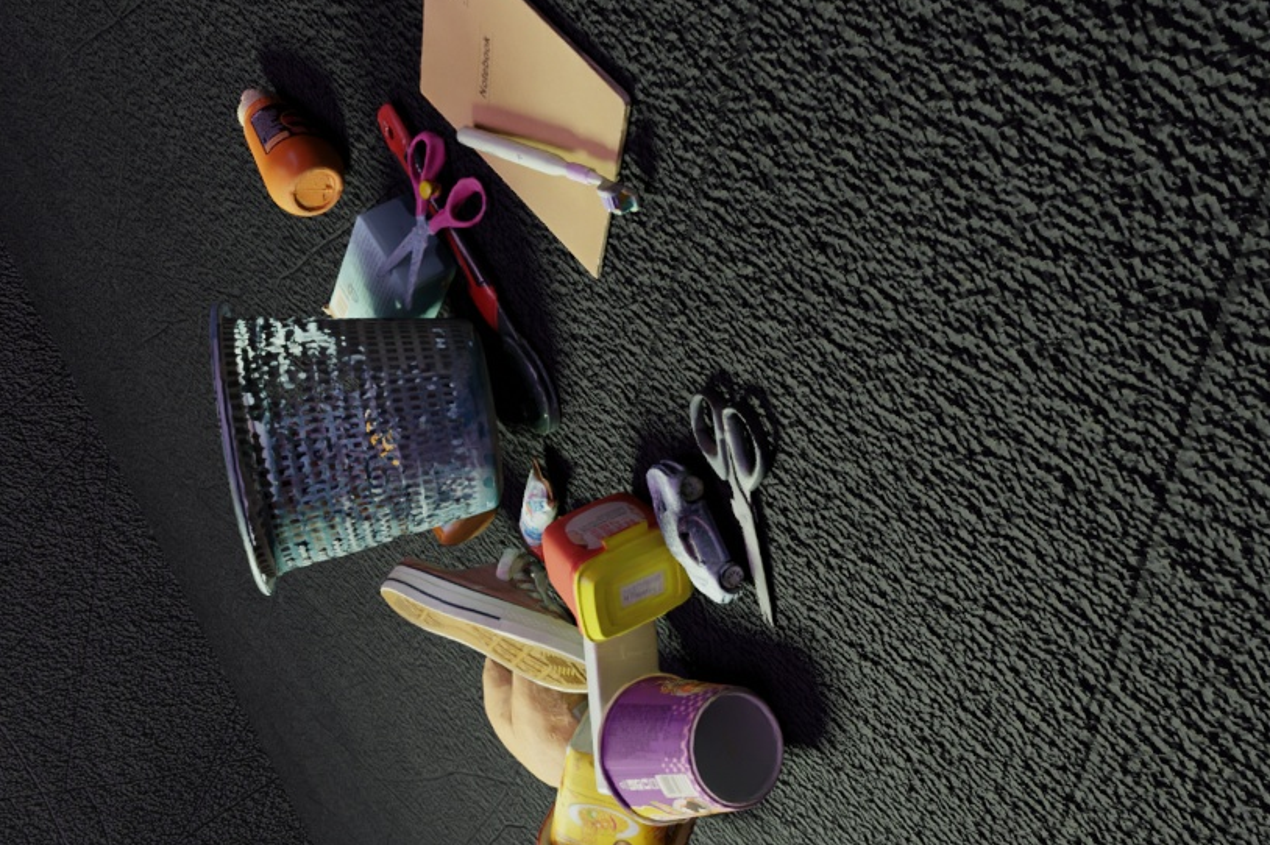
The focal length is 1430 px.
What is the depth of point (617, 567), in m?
0.964
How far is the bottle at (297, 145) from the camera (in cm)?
122.0
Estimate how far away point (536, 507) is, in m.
1.138
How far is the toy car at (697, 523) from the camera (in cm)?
94.3
